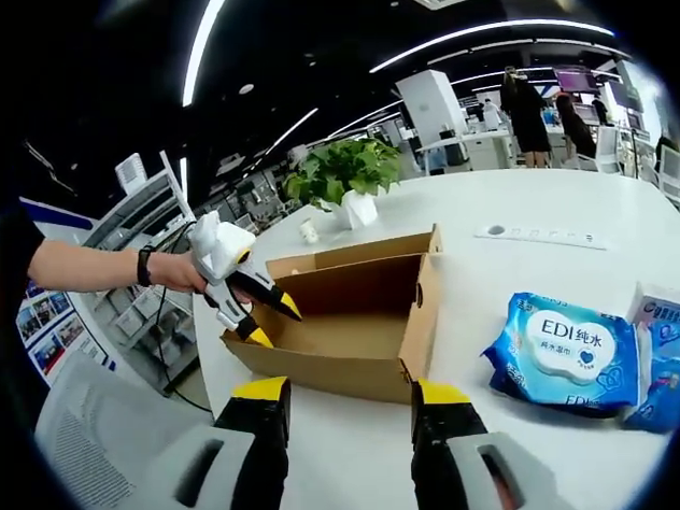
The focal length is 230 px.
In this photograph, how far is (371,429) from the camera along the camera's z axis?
0.587 feet

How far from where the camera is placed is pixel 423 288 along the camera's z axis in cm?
22.1

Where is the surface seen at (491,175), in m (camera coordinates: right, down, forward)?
(0.581, -0.324, 0.707)

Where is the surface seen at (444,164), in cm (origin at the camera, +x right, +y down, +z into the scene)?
(203.5, -184.0, 390.2)

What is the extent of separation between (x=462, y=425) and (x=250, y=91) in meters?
4.23

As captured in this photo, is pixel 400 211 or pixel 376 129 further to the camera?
pixel 376 129

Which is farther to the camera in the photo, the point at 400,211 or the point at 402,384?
the point at 400,211

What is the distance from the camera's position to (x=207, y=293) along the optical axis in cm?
25.9

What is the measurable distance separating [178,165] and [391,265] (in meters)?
4.82

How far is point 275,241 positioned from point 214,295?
0.92 m

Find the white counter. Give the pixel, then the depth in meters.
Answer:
(513, 278), 0.264 meters

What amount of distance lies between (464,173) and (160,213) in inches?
163.18

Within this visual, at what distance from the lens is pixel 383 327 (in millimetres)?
307

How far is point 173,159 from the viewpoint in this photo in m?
3.11

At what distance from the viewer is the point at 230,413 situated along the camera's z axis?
0.209 feet

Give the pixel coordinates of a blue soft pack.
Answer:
(562, 353)

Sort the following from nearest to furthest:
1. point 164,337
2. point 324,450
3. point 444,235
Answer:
point 324,450
point 444,235
point 164,337

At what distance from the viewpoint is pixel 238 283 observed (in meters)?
0.31

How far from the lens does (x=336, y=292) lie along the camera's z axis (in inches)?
14.24
